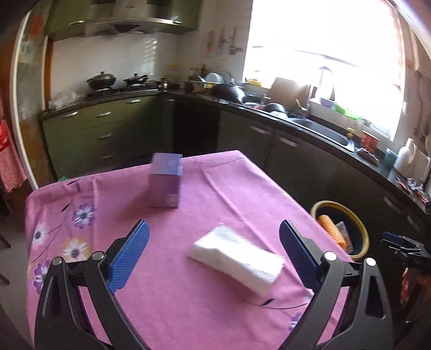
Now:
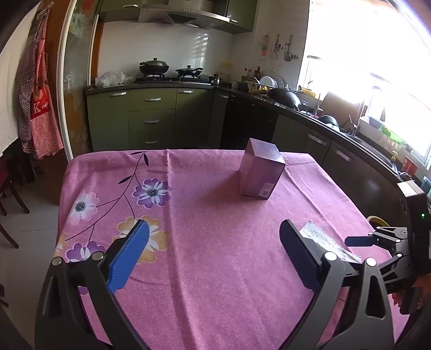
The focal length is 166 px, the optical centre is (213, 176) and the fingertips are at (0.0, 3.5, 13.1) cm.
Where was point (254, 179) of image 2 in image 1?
[156, 193]
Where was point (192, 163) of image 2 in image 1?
[113, 184]
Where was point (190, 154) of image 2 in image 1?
[111, 176]
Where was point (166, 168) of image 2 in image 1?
[93, 192]
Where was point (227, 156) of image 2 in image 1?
[143, 172]
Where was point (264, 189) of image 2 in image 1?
[169, 200]
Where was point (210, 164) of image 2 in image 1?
[128, 182]
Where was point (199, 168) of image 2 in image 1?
[119, 187]
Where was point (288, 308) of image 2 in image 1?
[185, 310]
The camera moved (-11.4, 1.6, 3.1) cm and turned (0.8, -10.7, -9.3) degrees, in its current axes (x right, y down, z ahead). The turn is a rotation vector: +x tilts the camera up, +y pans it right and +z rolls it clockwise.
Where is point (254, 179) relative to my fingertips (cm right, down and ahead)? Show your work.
In image 1: (156, 193)
Lens distortion: small
Without the rotation = (156, 193) rotated by (-0.8, 10.7, 9.3) degrees = (187, 188)
Parallax in x = 187 - 254 = -67 px
Pixels from centre = 187 - 213 = -26 px
Depth = (focal length * move right - pixels from centre * move ahead) / parallax = (166 * (-11.4) - (-26) * 3.1) / (-67) = (-1892.4 - (-80.6)) / (-67) = -1811.8 / (-67) = 27.0 cm
Right of the camera = (x - centre x) * depth / focal length = (254 - 213) * 27.0 / 166 = 6.7 cm
Down from the camera = (y - centre y) * depth / focal length = (179 - 176) * 27.0 / 166 = 0.5 cm
From the fingertips = (right, down, depth) - fingertips = (6.7, 0.5, 27.0) - (0.0, 3.5, 13.1) = (6.7, -3.0, 13.9) cm
Between the fingers? no
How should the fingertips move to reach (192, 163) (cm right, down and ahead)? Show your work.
In image 1: (113, 184)
Lens distortion: too large to triangulate
Depth by eye ~ 31.6 cm
Right of the camera ~ -4.1 cm
Down from the camera ~ -2.6 cm
From the fingertips = (right, down, depth) - fingertips = (-4.1, -2.6, 31.6) - (0.0, 3.5, 13.1) = (-4.1, -6.1, 18.5) cm
Between the fingers? no
